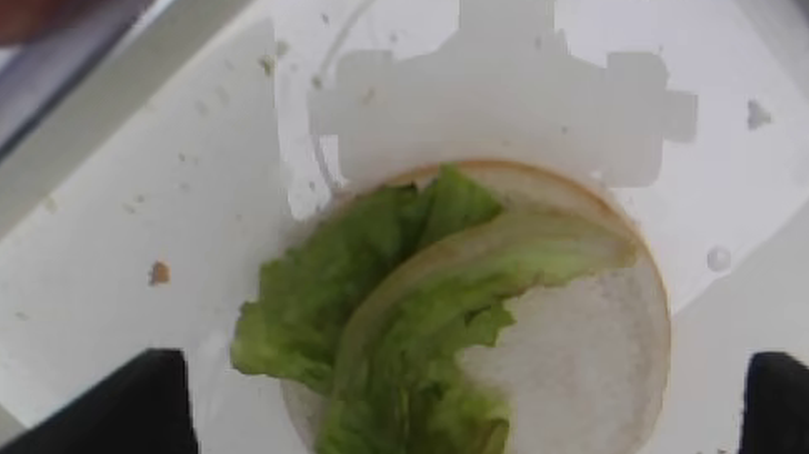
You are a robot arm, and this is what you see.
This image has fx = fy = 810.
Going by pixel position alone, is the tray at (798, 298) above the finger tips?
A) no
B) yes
B
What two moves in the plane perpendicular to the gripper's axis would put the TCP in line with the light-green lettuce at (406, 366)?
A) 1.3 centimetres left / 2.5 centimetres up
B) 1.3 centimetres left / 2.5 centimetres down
B
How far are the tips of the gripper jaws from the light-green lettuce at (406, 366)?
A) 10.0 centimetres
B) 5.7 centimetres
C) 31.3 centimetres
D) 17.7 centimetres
B
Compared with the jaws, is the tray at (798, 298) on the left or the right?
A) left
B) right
B
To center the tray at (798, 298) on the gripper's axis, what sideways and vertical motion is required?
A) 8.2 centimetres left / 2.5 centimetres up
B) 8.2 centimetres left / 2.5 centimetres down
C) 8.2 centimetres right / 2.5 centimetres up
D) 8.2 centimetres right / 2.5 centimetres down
D
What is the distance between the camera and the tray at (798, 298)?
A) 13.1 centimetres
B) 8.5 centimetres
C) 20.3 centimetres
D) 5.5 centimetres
C
